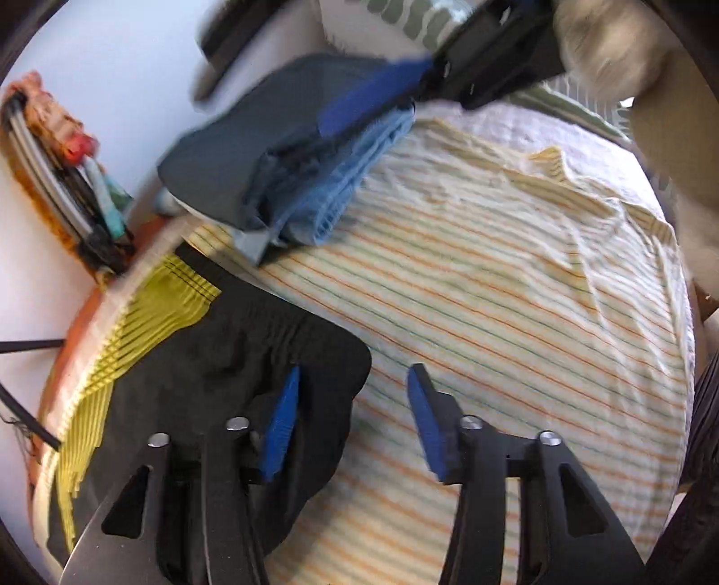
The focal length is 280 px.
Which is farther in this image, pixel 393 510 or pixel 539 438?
pixel 393 510

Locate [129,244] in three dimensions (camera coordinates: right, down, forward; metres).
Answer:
(-0.229, -0.054, 0.213)

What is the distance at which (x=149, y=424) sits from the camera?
0.102m

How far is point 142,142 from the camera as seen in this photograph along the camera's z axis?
0.211 metres

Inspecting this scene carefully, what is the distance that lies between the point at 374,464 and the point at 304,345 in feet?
0.219

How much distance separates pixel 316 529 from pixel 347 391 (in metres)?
0.077

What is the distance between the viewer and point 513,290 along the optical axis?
128 mm

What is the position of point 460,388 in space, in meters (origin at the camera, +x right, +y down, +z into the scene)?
(0.052, 0.043, 0.116)

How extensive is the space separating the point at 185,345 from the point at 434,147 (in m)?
0.218

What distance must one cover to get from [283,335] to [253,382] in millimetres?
28

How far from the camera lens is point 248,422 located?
0.242ft

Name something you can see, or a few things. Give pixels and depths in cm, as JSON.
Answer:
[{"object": "bed", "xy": [517, 288], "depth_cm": 12.8}]

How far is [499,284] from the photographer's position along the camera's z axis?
0.131 meters

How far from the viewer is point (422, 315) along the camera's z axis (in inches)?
5.37

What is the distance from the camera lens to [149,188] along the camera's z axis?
0.804 ft

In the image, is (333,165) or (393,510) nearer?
(393,510)

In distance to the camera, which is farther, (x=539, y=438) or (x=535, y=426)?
(x=535, y=426)

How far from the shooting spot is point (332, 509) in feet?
0.338
